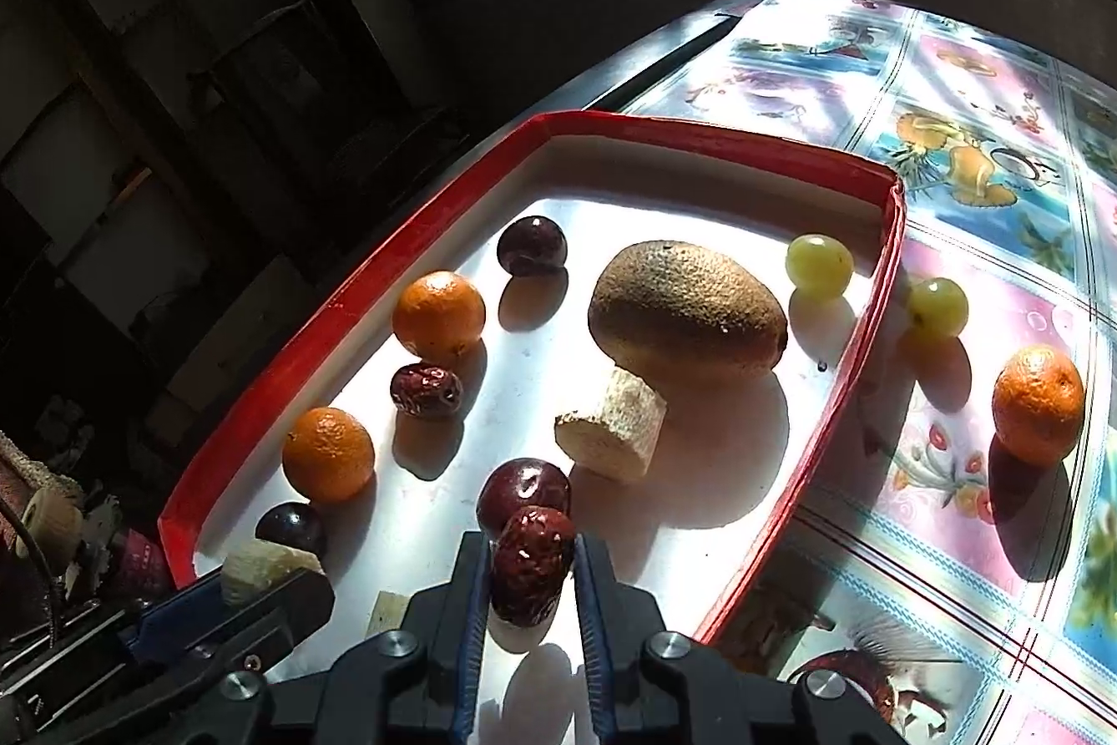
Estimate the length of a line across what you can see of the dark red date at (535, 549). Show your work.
True size ≈ 3.0 cm
Edge pixels: (511, 623), (549, 507)
Apparent size = √((549 - 511)² + (623 - 507)²) = 122 px
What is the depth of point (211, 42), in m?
1.083
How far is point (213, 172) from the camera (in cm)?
131.3
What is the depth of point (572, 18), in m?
1.203
